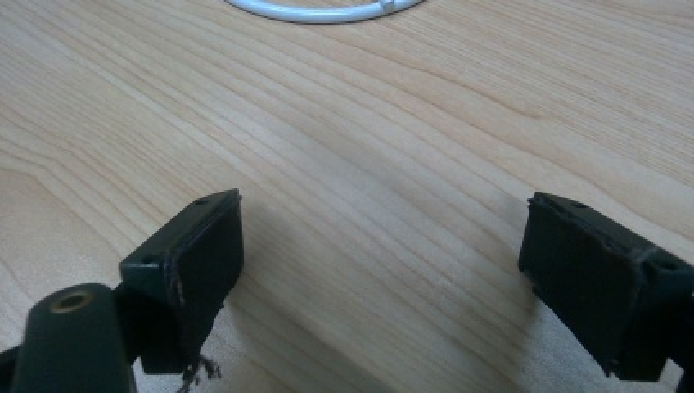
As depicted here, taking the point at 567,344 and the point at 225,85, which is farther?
the point at 225,85

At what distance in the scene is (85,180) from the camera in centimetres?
13.9

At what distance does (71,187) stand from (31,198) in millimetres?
15

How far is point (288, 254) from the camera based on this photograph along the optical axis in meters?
0.126

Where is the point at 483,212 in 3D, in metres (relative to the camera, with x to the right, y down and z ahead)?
(0.050, 0.006, 0.129)

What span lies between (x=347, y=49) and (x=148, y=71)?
92 millimetres

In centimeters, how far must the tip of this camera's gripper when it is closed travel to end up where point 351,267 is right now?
2.2

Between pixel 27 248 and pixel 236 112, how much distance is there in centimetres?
9.1

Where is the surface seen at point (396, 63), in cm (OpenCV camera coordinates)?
(2.2, -5.9, 15.8)

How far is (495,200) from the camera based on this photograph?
13.1 centimetres

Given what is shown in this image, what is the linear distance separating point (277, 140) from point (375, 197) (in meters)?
0.047

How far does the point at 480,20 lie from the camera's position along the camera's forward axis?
0.166m

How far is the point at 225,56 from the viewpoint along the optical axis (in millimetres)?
164

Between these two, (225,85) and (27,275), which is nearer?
(27,275)

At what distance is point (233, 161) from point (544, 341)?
127 millimetres

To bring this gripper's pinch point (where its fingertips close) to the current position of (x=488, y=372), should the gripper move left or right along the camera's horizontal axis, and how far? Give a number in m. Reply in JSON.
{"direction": "right", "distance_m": 0.035}

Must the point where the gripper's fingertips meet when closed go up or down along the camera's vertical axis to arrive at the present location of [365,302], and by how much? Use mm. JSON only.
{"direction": "down", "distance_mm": 29}

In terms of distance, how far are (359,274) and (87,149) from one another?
122 millimetres

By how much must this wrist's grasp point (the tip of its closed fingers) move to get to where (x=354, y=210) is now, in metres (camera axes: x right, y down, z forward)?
(-0.006, -0.001, 0.019)

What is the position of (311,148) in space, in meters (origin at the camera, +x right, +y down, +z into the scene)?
(-0.014, -0.019, 0.143)

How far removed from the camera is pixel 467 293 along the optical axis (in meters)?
0.118

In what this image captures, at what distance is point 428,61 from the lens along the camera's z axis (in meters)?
0.157

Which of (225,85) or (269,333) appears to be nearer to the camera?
(269,333)

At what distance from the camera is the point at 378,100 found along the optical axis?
15.0cm

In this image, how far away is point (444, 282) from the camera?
0.393 feet
